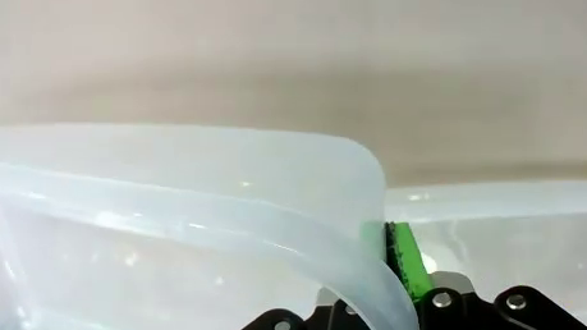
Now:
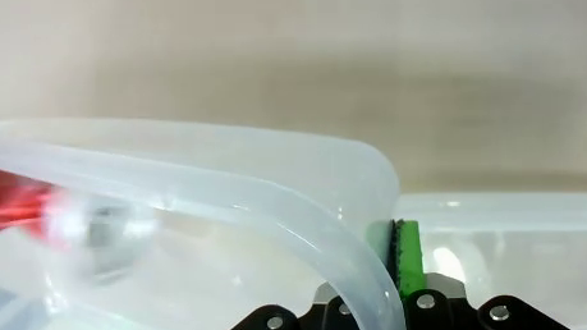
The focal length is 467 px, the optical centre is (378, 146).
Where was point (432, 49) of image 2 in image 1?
[406, 44]
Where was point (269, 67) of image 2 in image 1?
[243, 68]
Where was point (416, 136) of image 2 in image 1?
[392, 131]
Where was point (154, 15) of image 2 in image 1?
[127, 21]
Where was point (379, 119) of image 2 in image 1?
[355, 116]
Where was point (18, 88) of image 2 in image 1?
out of view
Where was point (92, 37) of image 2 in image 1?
[65, 46]
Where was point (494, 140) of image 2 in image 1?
[470, 131]
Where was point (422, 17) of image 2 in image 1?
[395, 13]
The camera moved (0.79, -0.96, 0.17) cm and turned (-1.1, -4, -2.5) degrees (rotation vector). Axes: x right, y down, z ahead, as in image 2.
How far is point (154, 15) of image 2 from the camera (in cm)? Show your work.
In image 1: (127, 21)
Lens distortion: too large to triangulate
Depth ≈ 36.2 cm
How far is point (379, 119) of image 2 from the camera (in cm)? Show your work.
In image 1: (355, 116)
Lens distortion: small
Without the rotation = (355, 116) rotated by (1.1, 4, 2.5) degrees = (389, 107)
Parallax in y = 107 - 119 = -12 px
Pixels from centre = 107 - 146 = -39 px
Depth = (focal length · move down - pixels from centre · move ahead) / parallax = (467 · (-0.96) - (-39) · 0.17) / (-12) = (-448.32 - (-6.63)) / (-12) = -441.69 / (-12) = 36.8 cm
